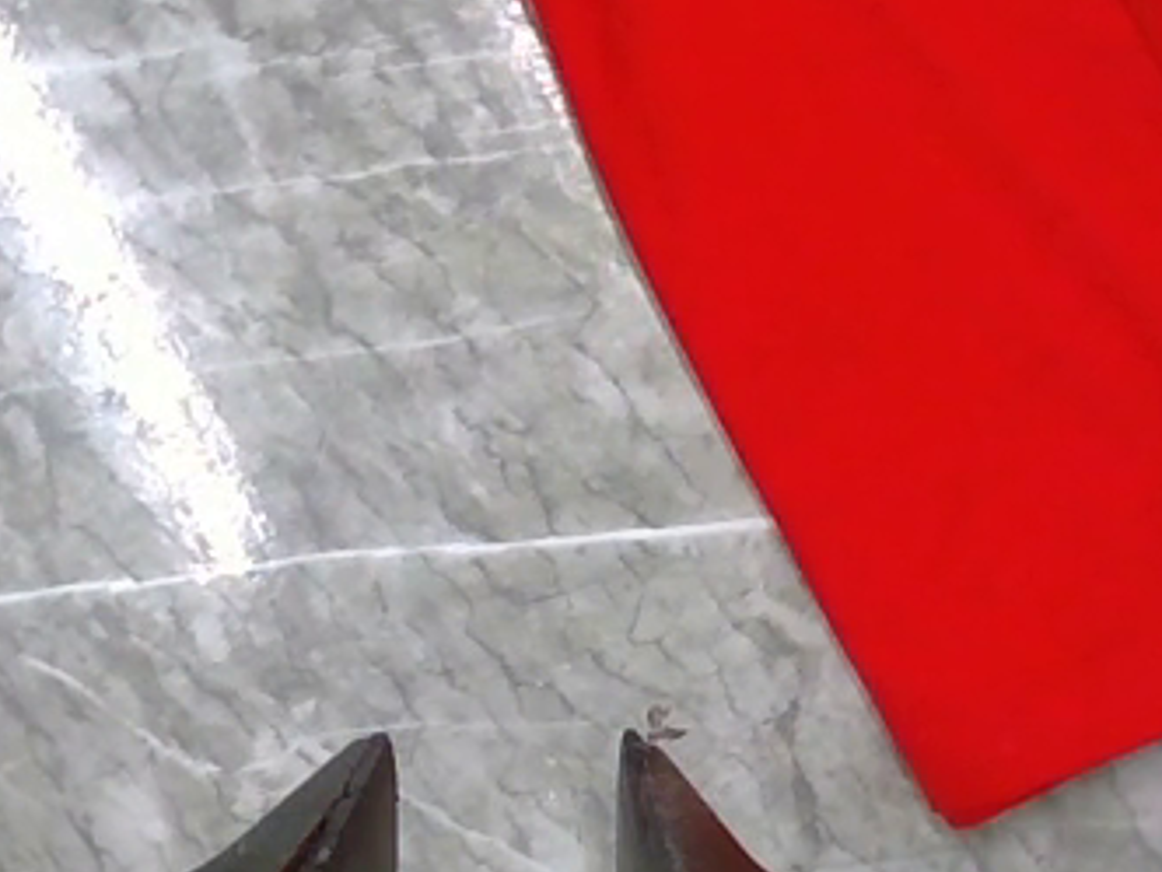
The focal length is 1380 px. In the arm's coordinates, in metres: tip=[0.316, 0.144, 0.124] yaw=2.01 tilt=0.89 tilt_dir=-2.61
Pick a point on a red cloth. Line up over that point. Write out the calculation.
Red cloth: at (1125, 159)
Where the gripper would land: (596, 706)
Offset right in the image ≈ 0.095 m
Offset up in the image ≈ 0.099 m
Image right, in the arm's axes = (cos(yaw), sin(yaw)) = (cos(2.01), sin(2.01)) = (-0.425, 0.905)
Image up, in the arm's axes = (-sin(yaw), cos(yaw)) = (-0.905, -0.425)
Move = offset right * image right + offset up * image up = 0.095 * (-0.425, 0.905) + 0.099 * (-0.905, -0.425) = (-0.130, 0.044) m
Target = tip + move = (0.316, 0.144) + (-0.130, 0.044) = (0.186, 0.188) m
Length of the move = sqrt((-0.130)^2 + 0.044^2) = 0.137 m
Lined up before the move (within 0.02 m)? 0.137 >= 0.02, so no
